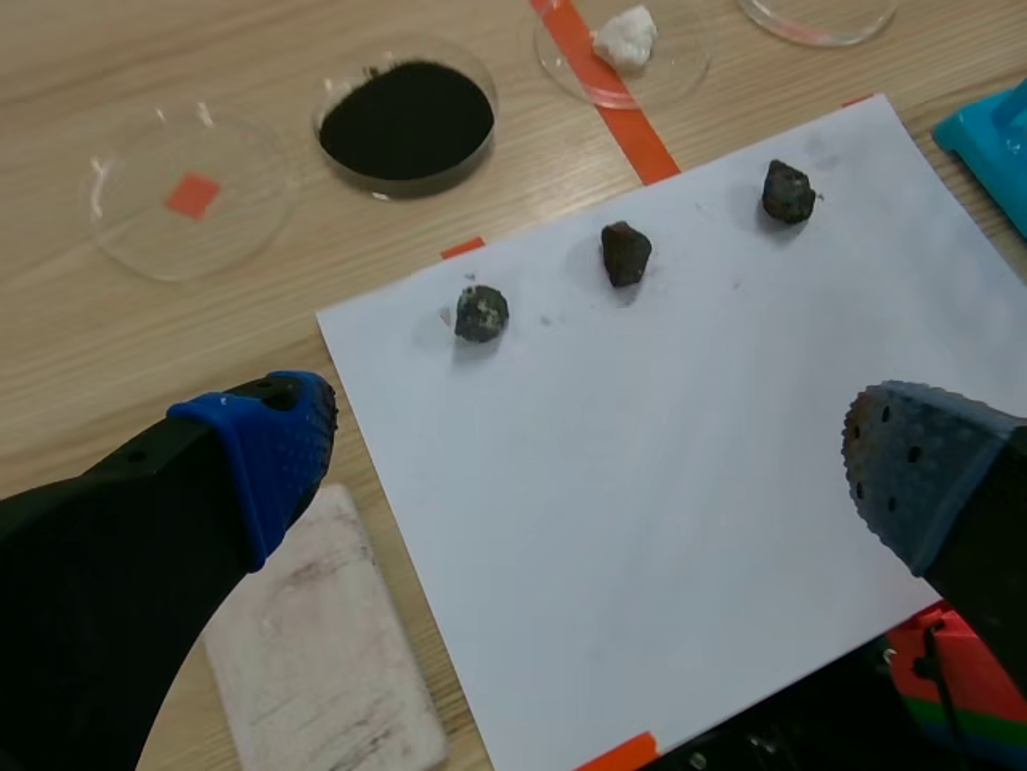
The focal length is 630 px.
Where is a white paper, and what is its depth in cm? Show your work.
Location: (674, 532)
Edges: (627, 192), (816, 669)
Size in pixels = √((816 - 627)² + (669 - 192)²) = 513 px
Actual size ≈ 21.3 cm
Distance from the camera = focal length × actual size / size in pixels = 630 × 21.3 / 513 = 26.2 cm
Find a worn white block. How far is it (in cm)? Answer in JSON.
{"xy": [313, 644], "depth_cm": 21.3}
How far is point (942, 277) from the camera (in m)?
0.28
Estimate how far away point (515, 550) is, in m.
0.24
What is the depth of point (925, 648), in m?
0.23
